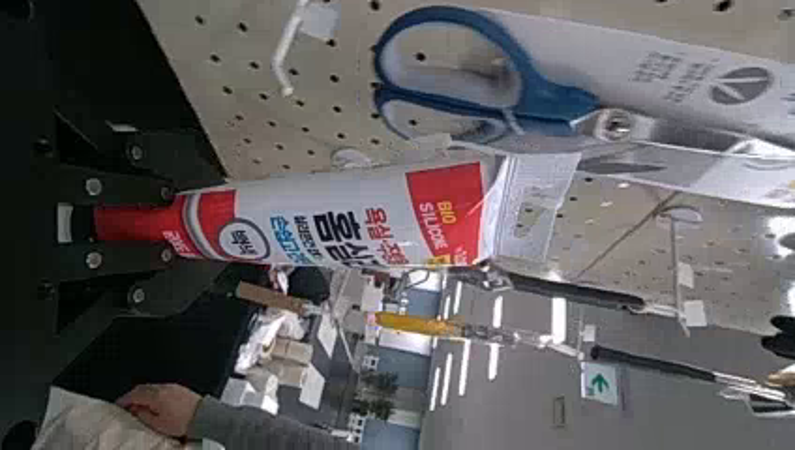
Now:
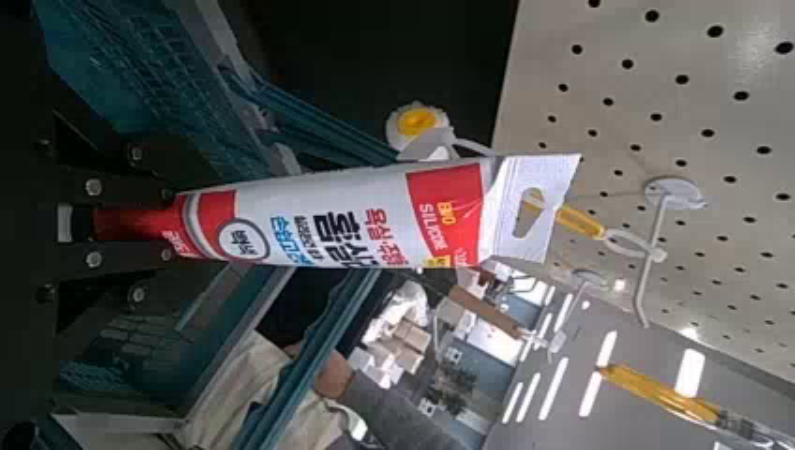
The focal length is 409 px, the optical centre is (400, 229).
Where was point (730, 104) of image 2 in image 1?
[348, 88]
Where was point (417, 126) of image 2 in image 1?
hidden
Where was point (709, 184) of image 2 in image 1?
[382, 151]
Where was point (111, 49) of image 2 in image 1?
out of view
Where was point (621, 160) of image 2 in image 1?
[320, 144]
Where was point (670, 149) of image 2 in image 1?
[341, 129]
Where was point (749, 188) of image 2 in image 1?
[404, 148]
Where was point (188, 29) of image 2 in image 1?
out of view
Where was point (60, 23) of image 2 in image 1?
out of view
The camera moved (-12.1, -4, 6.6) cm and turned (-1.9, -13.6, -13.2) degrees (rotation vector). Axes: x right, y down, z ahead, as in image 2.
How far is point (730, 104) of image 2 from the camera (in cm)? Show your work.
In image 1: (348, 88)
Lens distortion: small
With the camera's turn undone = (348, 88) rotated by (1.9, 13.6, 13.2) degrees = (481, 75)
Disparity in x = 481 − 730 = -249 px
Pixels from centre = 481 − 400 = 81 px
Depth = (focal length × move right − pixels from centre × move ahead) / disparity = (409 × (-12.1) − 81 × 6.6) / (-249) = (-4948.9 − 534.6) / (-249) = -5483.5 / (-249) = 22.0 cm
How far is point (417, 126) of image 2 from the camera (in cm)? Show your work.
In image 1: hidden, so can't triangulate
Depth ≈ 27.0 cm
